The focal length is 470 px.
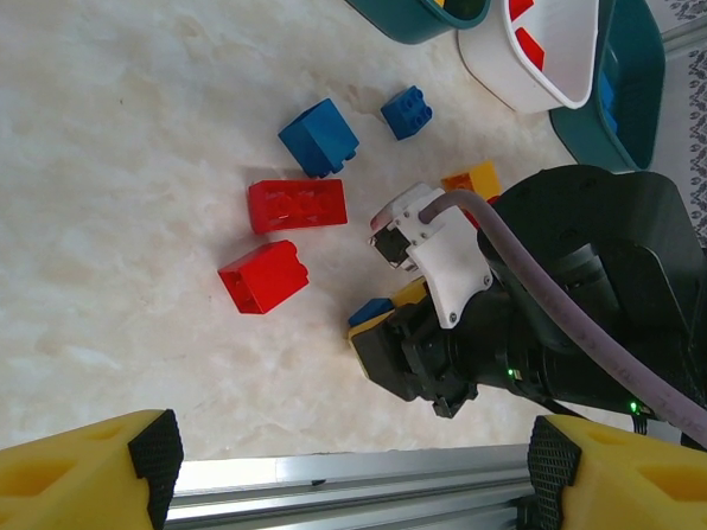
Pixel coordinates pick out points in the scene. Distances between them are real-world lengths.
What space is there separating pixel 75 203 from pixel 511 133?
43.4 cm

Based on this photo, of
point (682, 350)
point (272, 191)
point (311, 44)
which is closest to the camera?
point (682, 350)

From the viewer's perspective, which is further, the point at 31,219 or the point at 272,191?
the point at 272,191

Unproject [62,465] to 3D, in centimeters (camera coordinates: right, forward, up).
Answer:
(-4.4, 6.9, -3.0)

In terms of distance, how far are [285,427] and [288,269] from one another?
0.111 meters

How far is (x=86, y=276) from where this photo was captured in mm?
246

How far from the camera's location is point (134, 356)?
0.259 meters

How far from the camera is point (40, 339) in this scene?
23.2 centimetres

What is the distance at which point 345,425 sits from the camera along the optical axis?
13.65 inches

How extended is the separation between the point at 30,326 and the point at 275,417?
0.154m

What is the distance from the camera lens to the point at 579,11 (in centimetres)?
53.4

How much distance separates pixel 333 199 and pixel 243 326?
4.14 inches

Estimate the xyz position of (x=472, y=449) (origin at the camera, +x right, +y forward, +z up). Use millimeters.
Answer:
(112, 438, -174)

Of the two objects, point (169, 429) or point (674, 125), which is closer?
point (169, 429)

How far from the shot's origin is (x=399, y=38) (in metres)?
0.399

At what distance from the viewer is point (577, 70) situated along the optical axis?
0.511 m

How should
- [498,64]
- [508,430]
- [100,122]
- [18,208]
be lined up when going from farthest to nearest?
1. [508,430]
2. [498,64]
3. [100,122]
4. [18,208]

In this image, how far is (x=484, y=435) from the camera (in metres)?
0.449

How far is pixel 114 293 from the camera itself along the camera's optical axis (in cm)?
25.5

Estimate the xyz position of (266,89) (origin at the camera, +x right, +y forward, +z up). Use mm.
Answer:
(-60, 323, 122)

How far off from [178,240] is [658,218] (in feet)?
0.790

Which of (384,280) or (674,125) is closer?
(384,280)

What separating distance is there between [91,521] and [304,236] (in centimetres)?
27.6
